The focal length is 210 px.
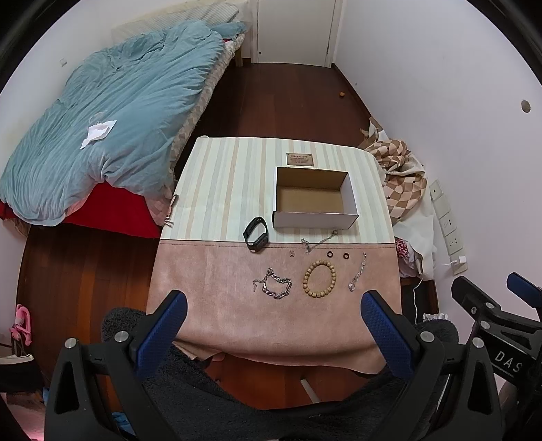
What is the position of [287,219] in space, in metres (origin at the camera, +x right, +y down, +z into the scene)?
(0.035, -0.002, 0.445)

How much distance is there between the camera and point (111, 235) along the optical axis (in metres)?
0.924

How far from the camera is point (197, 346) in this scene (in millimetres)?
369

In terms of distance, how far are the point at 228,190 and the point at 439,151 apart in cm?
96.1

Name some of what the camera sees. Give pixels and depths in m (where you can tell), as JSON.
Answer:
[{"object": "slim silver bracelet", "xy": [355, 279]}, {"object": "small brown plaque", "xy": [299, 158], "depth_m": 0.589}, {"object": "thin silver chain", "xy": [323, 242]}, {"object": "blue duvet", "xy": [109, 134], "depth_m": 0.421}, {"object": "black watch band", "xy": [256, 234]}, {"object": "wooden bead bracelet", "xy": [319, 279]}]

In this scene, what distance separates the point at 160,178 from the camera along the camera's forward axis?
0.525 meters

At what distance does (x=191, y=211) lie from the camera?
0.496 metres

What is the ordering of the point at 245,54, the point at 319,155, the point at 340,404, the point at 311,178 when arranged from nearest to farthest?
the point at 340,404 → the point at 311,178 → the point at 319,155 → the point at 245,54

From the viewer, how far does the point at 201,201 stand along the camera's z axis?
512 millimetres

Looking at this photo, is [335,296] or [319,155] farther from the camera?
[319,155]

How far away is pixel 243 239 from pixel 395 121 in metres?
1.256

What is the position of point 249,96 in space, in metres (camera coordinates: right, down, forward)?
(-0.181, -1.043, 1.563)

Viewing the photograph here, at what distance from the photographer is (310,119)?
4.669 feet

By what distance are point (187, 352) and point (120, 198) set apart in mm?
498

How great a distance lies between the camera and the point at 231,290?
1.345ft

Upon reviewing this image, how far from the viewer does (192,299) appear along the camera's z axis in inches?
15.59

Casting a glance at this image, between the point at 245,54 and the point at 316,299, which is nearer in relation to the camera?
the point at 316,299

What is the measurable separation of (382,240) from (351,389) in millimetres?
674
